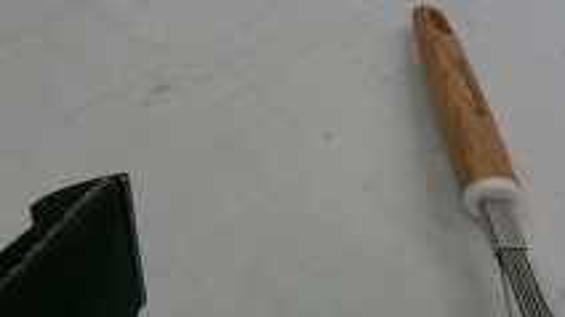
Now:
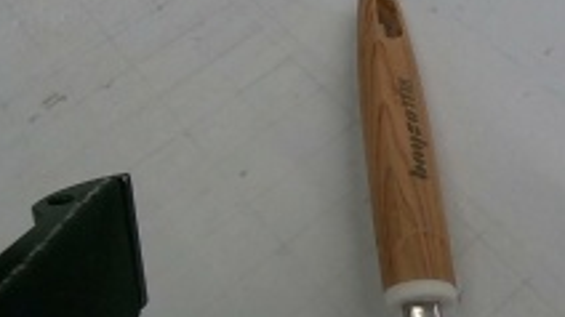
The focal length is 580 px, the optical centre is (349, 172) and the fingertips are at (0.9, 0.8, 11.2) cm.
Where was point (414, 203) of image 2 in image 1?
[481, 130]
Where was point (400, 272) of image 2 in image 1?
[476, 174]
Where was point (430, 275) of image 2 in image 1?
[500, 175]
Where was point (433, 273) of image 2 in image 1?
[502, 173]
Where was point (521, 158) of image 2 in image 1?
[555, 120]
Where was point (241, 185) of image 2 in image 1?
[326, 143]
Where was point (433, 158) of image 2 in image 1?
[488, 109]
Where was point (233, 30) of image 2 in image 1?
[309, 40]
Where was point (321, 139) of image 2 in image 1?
[390, 111]
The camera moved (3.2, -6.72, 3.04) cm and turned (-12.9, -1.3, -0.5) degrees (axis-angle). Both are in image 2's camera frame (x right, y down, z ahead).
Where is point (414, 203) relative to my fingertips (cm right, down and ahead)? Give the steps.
In image 1: (481, 130)
Lens distortion: small
Without the rotation = (481, 130) rotated by (12.9, 1.3, 0.5) degrees = (502, -5)
Shift in y = -5 - 203 = -208 px
Pixels from centre = -5 - 172 = -177 px
Depth = (focal length * move down - pixels from centre * move ahead) / shift = (580 * (-6.72) - (-177) * 3.04) / (-208) = (-3897.6 - (-538.08)) / (-208) = -3359.52 / (-208) = 16.2 cm
Right of the camera = (x - centre x) * depth / focal length = (414 - 349) * 16.2 / 580 = 1.8 cm
Down from the camera = (y - centre y) * depth / focal length = (203 - 172) * 16.2 / 580 = 0.9 cm
Offset = (right, down, depth) - fingertips = (1.8, 0.9, 16.2) - (0.9, 0.8, 11.2) = (0.9, 0.1, 5.0) cm
Between the fingers? no
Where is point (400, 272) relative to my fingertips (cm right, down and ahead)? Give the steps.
In image 1: (476, 174)
Lens distortion: small
Without the rotation = (476, 174) rotated by (12.9, 1.3, 0.5) degrees = (494, 42)
Shift in y = 42 - 272 = -230 px
Pixels from centre = 42 - 172 = -130 px
Depth = (focal length * move down - pixels from centre * move ahead) / shift = (580 * (-6.72) - (-130) * 3.04) / (-230) = (-3897.6 - (-395.2)) / (-230) = -3502.4 / (-230) = 15.2 cm
Right of the camera = (x - centre x) * depth / focal length = (400 - 349) * 15.2 / 580 = 1.3 cm
Down from the camera = (y - centre y) * depth / focal length = (272 - 172) * 15.2 / 580 = 2.6 cm
Offset = (right, down, depth) - fingertips = (1.3, 2.6, 15.2) - (0.9, 0.8, 11.2) = (0.4, 1.8, 4.0) cm
Between the fingers? no
